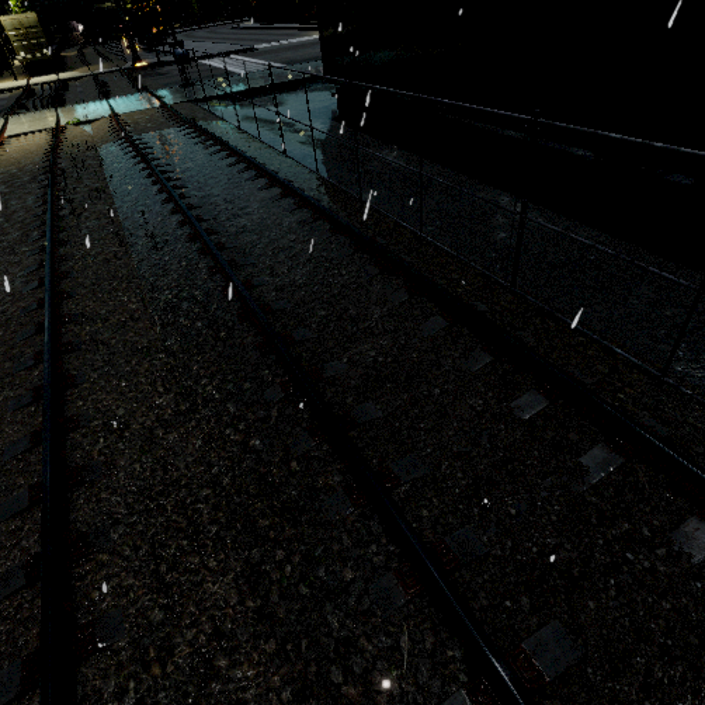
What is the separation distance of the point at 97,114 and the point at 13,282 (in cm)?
1599

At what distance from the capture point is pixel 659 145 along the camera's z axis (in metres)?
3.64

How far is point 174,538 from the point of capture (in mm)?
3631

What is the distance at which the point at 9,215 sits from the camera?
32.6ft

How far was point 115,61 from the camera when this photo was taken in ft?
131

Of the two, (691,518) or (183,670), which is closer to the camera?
(183,670)

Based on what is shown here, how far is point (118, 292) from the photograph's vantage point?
269 inches

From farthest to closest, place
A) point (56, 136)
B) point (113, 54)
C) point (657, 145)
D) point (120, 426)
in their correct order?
point (113, 54) > point (56, 136) > point (120, 426) > point (657, 145)

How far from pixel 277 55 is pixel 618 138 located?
119ft

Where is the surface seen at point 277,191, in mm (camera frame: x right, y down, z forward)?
(-1609, -3420, 9397)

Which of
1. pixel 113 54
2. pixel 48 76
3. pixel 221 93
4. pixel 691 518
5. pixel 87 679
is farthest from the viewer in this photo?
pixel 113 54

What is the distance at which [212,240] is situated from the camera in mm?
7811

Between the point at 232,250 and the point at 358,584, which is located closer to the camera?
the point at 358,584

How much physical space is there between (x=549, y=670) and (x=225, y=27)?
9716 cm

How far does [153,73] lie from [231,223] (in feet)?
104

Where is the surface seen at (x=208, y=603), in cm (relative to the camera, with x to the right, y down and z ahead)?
(-103, 178, 325)

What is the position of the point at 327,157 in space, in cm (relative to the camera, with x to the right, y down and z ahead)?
(-66, -503, 1142)

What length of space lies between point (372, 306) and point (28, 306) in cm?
512

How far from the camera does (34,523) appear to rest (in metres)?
3.79

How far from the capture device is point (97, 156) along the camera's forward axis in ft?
45.0

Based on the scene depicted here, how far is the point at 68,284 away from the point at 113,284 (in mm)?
708

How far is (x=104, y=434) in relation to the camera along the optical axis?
4491mm

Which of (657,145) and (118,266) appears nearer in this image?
(657,145)
